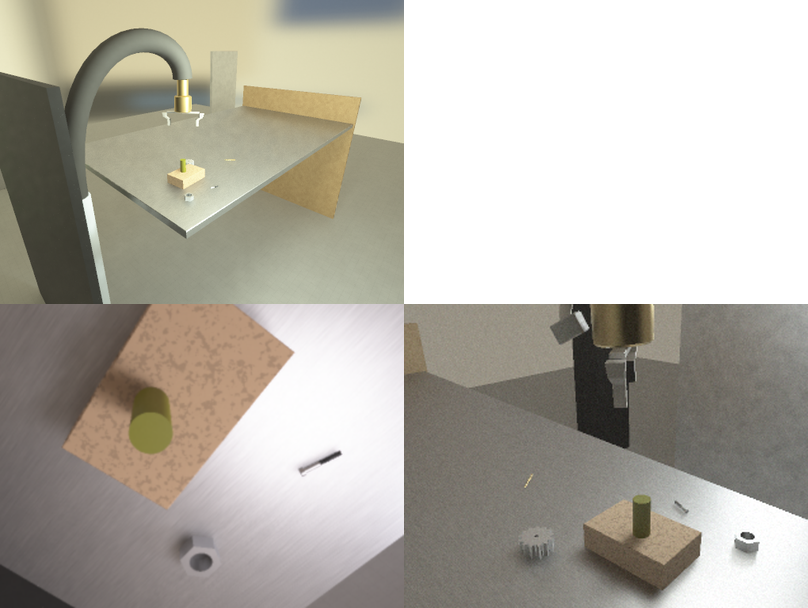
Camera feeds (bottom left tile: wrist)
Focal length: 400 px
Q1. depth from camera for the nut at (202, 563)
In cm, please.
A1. 36.4 cm

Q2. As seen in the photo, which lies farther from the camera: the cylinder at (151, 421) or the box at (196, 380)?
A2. the box

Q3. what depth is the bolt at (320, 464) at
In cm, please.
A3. 33.6 cm

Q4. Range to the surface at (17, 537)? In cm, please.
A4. 34.1 cm

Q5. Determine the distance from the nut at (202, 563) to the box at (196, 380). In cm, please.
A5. 18.0 cm

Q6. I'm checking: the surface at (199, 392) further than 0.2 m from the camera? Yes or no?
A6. yes

